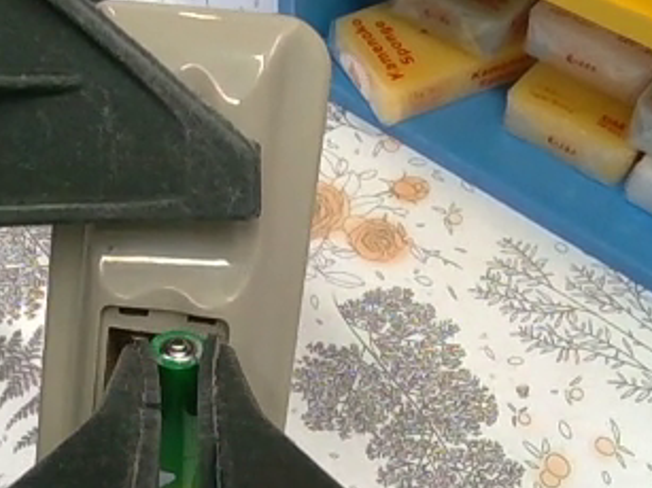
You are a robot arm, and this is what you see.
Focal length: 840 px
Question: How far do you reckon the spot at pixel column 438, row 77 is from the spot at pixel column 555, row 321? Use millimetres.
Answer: Approximately 144 mm

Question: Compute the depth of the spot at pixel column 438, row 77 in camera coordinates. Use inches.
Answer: Approximately 19 in

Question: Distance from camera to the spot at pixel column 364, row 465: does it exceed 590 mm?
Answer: No

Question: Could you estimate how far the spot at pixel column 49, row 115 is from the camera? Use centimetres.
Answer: Approximately 13 cm

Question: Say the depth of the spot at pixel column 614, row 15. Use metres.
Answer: Approximately 0.35 m

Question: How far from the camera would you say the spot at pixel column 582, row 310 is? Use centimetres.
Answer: Approximately 43 cm

